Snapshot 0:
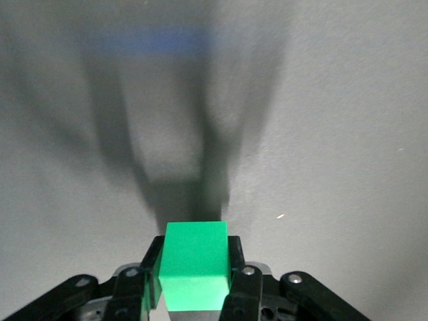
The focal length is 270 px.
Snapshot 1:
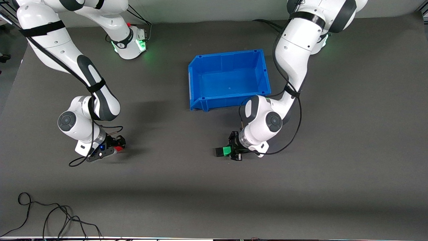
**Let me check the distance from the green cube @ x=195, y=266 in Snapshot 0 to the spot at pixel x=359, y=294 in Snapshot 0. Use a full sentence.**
The real-world distance between the green cube @ x=195, y=266 in Snapshot 0 and the spot at pixel x=359, y=294 in Snapshot 0 is approximately 18.9 centimeters.

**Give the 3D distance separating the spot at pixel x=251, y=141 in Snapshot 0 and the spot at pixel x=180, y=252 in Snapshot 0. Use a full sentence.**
The spot at pixel x=251, y=141 in Snapshot 0 and the spot at pixel x=180, y=252 in Snapshot 0 are 6.8 centimeters apart.

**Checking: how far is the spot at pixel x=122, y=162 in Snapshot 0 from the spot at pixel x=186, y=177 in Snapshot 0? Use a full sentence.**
The spot at pixel x=122, y=162 in Snapshot 0 and the spot at pixel x=186, y=177 in Snapshot 0 are 3.7 centimeters apart.

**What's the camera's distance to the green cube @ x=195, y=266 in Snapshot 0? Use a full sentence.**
The photo places the green cube @ x=195, y=266 in Snapshot 0 at a depth of 13.0 centimeters.

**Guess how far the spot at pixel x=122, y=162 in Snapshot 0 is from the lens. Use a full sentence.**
The spot at pixel x=122, y=162 in Snapshot 0 is at a depth of 14.5 centimeters.

